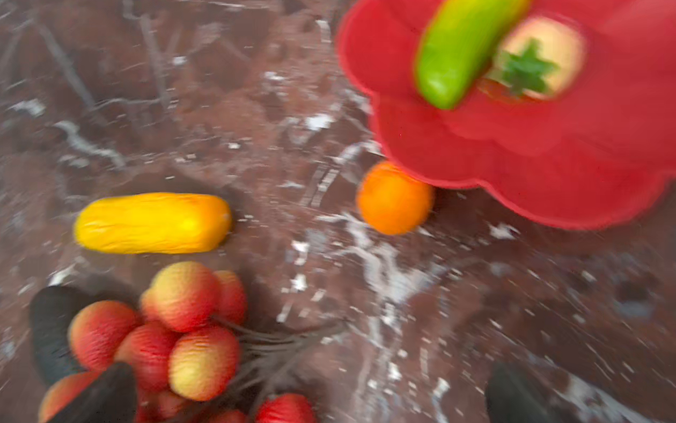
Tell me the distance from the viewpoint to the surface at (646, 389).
approximately 22.2 centimetres
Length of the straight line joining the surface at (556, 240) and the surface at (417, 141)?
approximately 10.5 centimetres
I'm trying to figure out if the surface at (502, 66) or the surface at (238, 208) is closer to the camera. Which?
the surface at (502, 66)
